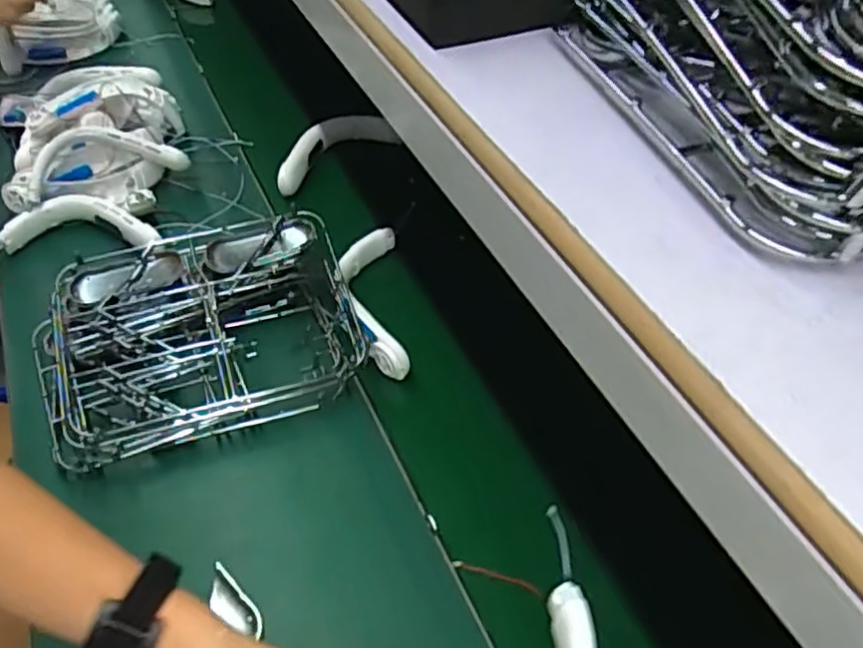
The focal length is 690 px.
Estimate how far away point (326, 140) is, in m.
1.02
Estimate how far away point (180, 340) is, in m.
0.74
